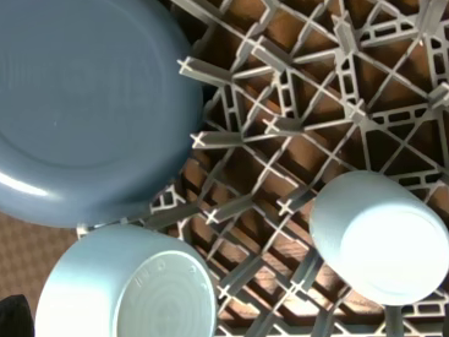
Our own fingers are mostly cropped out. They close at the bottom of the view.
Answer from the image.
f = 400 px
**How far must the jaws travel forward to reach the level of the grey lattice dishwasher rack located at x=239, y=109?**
266 millimeters.

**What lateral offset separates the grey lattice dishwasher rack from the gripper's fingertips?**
4 millimeters left.

